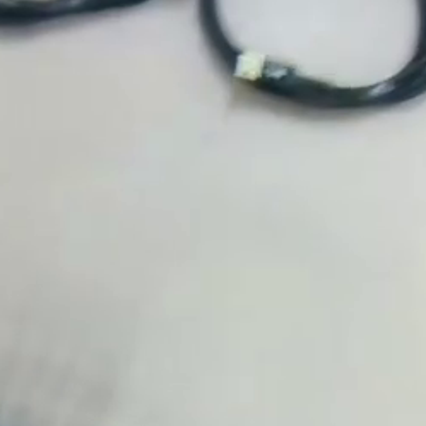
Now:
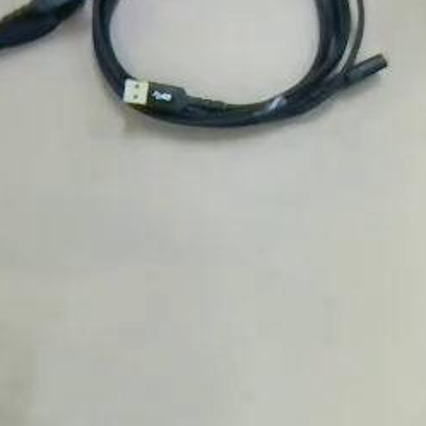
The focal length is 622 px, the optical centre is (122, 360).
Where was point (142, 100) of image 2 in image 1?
[254, 76]
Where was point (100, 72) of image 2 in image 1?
[205, 43]
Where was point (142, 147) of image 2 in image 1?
[248, 124]
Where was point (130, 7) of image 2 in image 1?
out of view
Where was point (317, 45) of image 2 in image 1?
[417, 35]
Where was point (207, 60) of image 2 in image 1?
[312, 40]
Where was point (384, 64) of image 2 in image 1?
out of view
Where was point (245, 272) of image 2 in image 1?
[347, 256]
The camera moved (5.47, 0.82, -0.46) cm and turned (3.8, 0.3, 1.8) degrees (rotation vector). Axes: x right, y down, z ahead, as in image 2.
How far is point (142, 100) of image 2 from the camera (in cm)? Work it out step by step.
In image 1: (254, 76)
Lens distortion: too large to triangulate
Depth by eye ≈ 32.0 cm
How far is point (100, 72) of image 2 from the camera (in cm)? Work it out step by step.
In image 1: (205, 43)
Lens distortion: too large to triangulate
Depth by eye ≈ 35.1 cm
